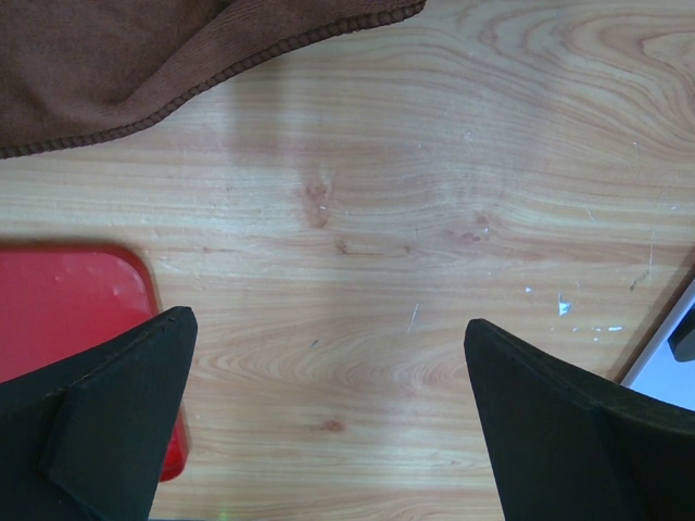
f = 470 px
Question: I want to know how far the spot at pixel (x=214, y=63) is from the camera. Measure in mm. Tell me briefly.
Answer: 200 millimeters, roughly.

Question: How far does the camera sit from the spot at pixel (x=214, y=278), in mm? Answer in a sentence.
Answer: The depth is 270 millimeters.

Question: Camera-to-spot at pixel (x=535, y=418) range, in mm? Tell me briefly.
Answer: Maybe 98 millimeters.

Question: Find the distance between the spot at pixel (x=559, y=110) and the camera. Measure in mm. Answer in a sentence.
Answer: That's 236 millimeters.

Question: i need the depth for the spot at pixel (x=262, y=482)
Measure in mm. Tell me briefly.
Answer: Depth: 356 millimeters.

Question: Range to the spot at pixel (x=590, y=442), in mm? Tell me briefly.
Answer: About 78 millimeters from the camera.

Question: how far away is the spot at pixel (x=81, y=241) from the camera in this shot
Measure in mm. Tell me briefly.
Answer: Roughly 254 millimeters from the viewpoint.

